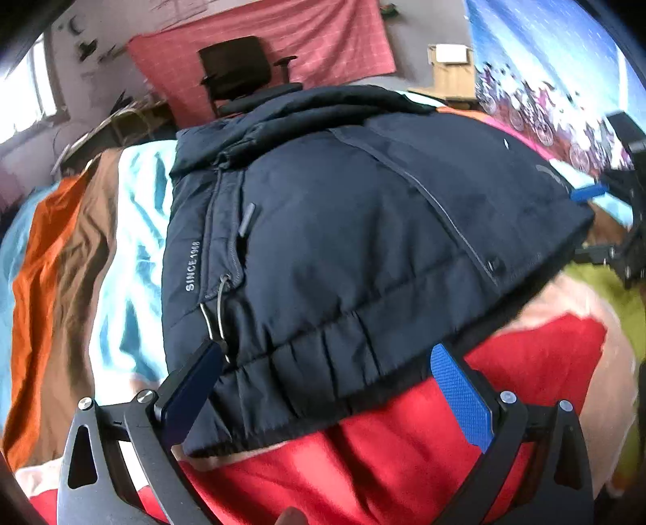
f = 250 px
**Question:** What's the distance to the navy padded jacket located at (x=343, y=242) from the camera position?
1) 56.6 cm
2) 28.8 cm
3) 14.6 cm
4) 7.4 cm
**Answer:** 3

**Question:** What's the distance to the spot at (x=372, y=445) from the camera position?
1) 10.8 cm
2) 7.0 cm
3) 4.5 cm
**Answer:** 1

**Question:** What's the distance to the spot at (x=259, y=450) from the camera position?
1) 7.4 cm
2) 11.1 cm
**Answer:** 2

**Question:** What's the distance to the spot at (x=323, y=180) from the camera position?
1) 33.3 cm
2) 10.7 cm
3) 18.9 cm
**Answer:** 3

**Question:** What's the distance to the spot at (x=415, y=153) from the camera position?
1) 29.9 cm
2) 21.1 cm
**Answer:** 2

